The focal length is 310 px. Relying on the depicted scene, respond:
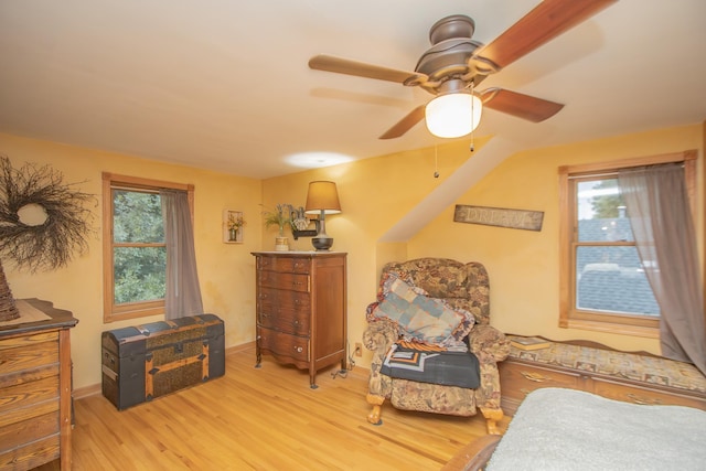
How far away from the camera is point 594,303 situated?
2.72 metres

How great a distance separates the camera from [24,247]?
2.53 m

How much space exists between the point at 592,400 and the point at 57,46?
2624mm

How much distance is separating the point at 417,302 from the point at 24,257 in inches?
129

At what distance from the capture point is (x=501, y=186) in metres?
3.02

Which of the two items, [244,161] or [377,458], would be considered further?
[244,161]

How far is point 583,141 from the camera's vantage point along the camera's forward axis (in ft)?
8.75

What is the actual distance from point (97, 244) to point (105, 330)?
2.67ft

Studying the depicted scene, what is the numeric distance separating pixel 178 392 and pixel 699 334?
13.8 feet

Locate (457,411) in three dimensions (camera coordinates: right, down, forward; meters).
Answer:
(0.74, 1.25, 2.21)

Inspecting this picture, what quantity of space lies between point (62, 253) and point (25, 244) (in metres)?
0.23

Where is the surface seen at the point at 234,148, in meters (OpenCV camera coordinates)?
(-1.09, -0.80, 2.87)

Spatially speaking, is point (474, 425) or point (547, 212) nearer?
point (474, 425)

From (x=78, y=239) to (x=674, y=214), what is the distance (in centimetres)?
490

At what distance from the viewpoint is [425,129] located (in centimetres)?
238

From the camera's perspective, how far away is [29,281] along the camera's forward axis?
2555 mm

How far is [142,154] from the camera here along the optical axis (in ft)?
10.1

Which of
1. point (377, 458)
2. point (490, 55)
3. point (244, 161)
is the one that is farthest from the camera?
point (244, 161)

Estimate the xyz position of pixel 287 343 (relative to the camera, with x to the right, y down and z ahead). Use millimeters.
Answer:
(-669, 1102, 3186)

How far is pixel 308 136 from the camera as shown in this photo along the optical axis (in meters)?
2.54

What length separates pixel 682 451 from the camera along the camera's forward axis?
0.89 metres

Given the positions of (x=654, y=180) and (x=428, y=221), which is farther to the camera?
(x=428, y=221)

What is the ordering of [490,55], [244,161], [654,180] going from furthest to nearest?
[244,161], [654,180], [490,55]
